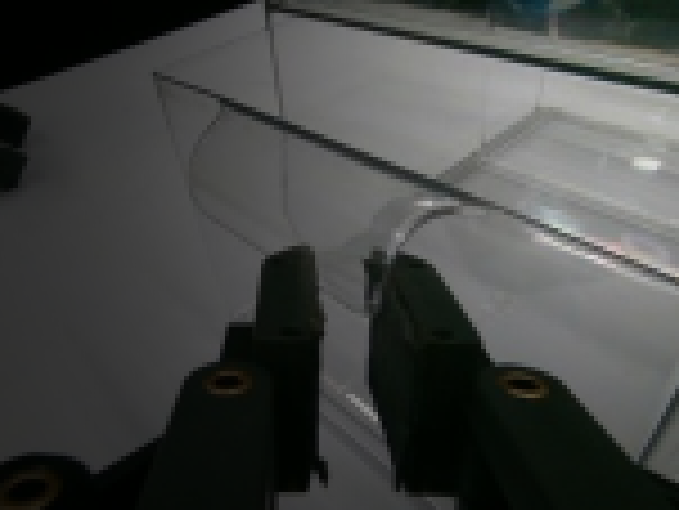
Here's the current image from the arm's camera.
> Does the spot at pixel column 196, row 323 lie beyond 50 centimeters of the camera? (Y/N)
N.
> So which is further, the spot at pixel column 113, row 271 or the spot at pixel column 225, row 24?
The spot at pixel column 225, row 24.
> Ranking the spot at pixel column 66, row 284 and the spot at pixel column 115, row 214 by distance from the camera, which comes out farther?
The spot at pixel column 115, row 214.
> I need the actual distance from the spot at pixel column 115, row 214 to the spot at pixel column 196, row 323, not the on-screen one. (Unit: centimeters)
10.8 centimeters.
